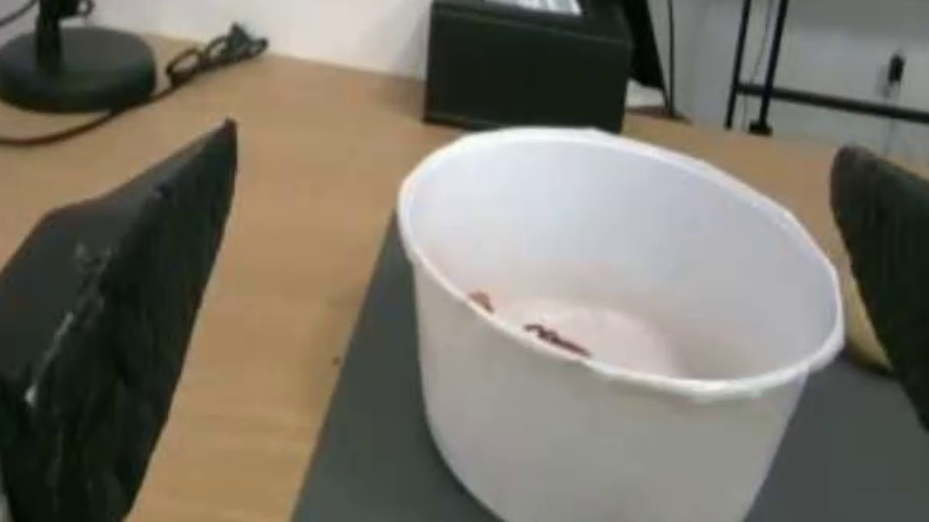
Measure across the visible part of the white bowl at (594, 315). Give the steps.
Real size ≈ 21.2 cm
Edges: (487, 505), (684, 157)
Size in pixels = √((684 − 487)² + (505 − 157)²) = 400 px
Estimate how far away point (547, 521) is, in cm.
34.2
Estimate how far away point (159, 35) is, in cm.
86.8
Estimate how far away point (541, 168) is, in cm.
48.7
